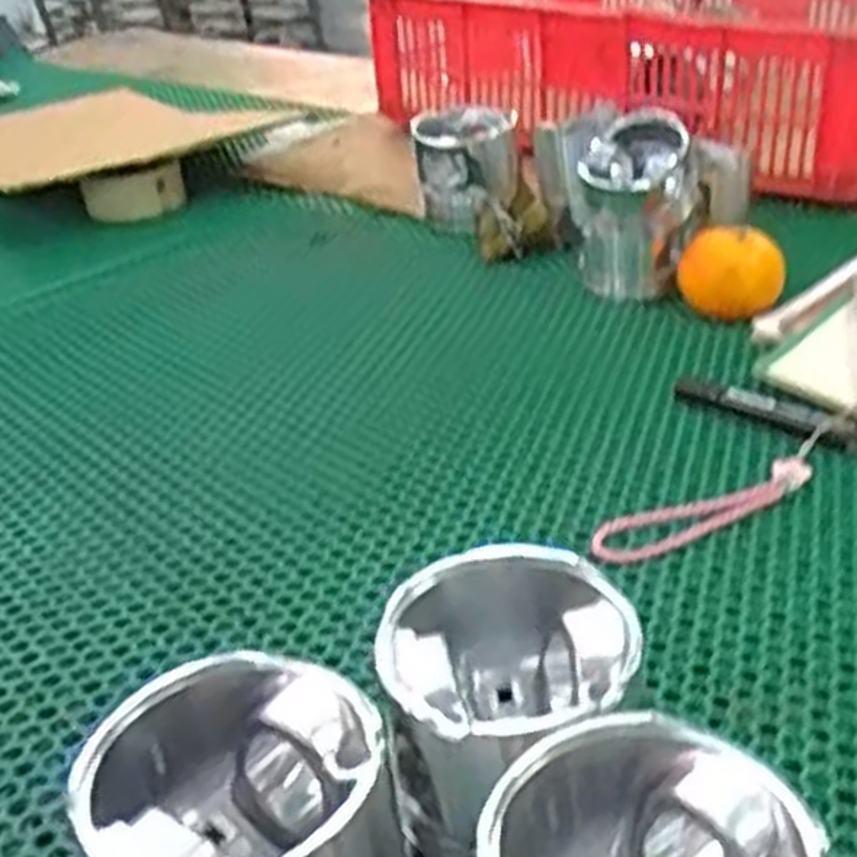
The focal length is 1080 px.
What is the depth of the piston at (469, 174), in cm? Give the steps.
Opposite edges: (464, 105), (464, 233)
True span ~ 11.6 cm
Span in pixels = 233 - 105 = 128 px
Distance from the camera = focal length * true span / span in pixels = 1080 * 11.6 / 128 = 97.9 cm
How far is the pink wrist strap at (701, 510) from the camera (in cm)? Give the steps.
Opposite edges: (591, 554), (812, 474)
True span ~ 12.5 cm
Span in pixels = sqrt((812 - 591)**2 + (554 - 474)**2) = 235 px
Distance from the camera = focal length * true span / span in pixels = 1080 * 12.5 / 235 = 57.4 cm
